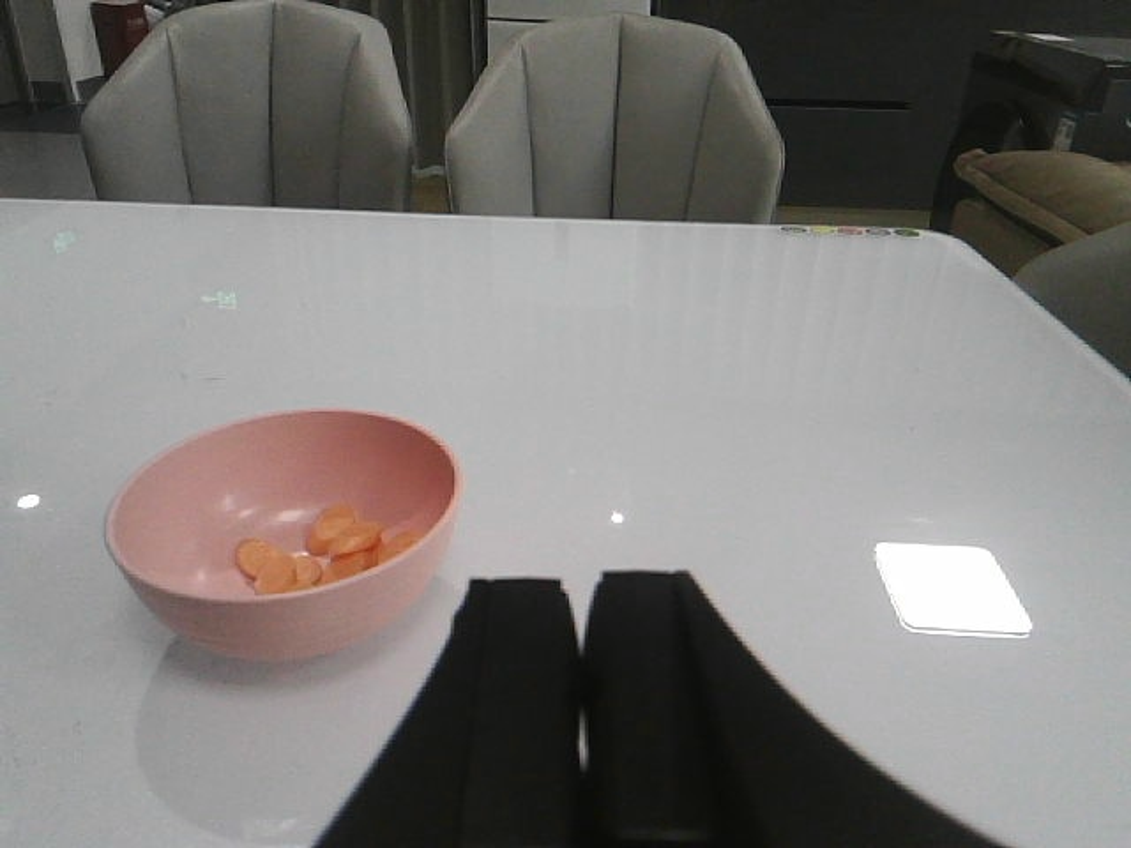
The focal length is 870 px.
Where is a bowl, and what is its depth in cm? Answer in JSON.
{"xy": [253, 477], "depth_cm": 40.3}
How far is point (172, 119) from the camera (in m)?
1.301
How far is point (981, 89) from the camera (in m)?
1.948
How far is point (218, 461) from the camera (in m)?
0.392
